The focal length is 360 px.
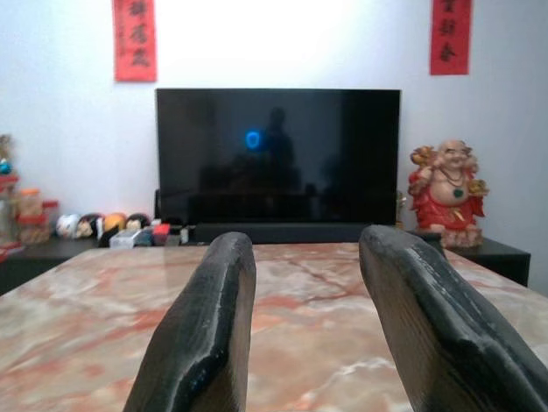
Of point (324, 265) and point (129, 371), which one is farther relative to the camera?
point (324, 265)

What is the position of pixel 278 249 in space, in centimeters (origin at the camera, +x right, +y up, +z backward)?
(1.1, -10.4, -84.7)

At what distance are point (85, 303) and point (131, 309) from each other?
0.290 ft

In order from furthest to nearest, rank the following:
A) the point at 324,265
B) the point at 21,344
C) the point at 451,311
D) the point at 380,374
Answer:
the point at 324,265 → the point at 21,344 → the point at 380,374 → the point at 451,311

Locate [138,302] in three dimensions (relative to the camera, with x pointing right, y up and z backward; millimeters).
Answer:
(-210, -150, -548)

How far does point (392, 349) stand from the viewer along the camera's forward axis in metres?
0.084

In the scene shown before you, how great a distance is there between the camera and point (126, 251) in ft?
2.891

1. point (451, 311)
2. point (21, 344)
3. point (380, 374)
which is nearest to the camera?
point (451, 311)

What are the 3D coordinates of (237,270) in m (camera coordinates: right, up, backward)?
(-0.008, -0.014, -0.077)

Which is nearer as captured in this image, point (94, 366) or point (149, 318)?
point (94, 366)

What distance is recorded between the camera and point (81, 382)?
355 millimetres

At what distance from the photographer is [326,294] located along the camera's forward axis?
1.861 ft

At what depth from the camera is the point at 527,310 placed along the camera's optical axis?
0.500 m

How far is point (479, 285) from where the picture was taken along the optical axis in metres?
0.599

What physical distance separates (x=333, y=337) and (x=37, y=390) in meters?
0.317

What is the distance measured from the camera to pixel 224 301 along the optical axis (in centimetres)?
6.6

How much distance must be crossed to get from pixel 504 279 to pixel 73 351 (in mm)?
681

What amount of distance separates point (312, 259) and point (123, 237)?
90.7 centimetres

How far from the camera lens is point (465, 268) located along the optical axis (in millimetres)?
692

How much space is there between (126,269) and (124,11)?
138.5 centimetres

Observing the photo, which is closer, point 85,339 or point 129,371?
point 129,371

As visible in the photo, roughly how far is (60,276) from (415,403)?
0.765 meters

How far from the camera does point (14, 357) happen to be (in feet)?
1.334
